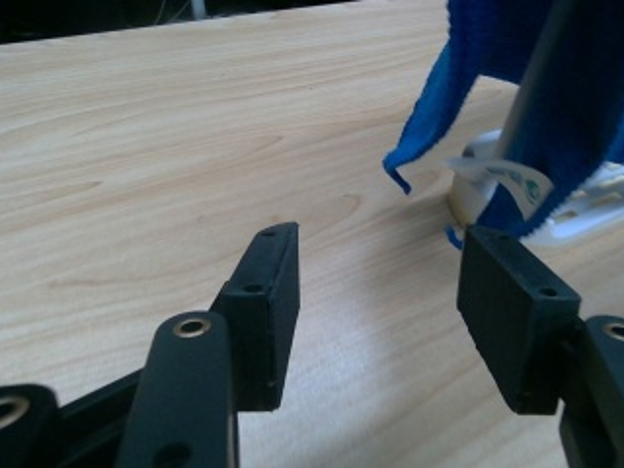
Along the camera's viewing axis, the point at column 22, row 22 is 147.6 cm out.
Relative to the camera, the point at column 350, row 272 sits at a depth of 18.4 cm.
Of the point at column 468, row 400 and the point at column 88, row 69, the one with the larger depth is the point at column 88, row 69.
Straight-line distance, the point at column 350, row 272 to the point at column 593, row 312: 10.4 cm.
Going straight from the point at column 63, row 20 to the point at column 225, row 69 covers 141.9 cm.
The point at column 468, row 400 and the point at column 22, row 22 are 185.2 cm apart.
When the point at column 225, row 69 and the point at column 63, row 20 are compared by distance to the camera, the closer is the point at column 225, row 69.
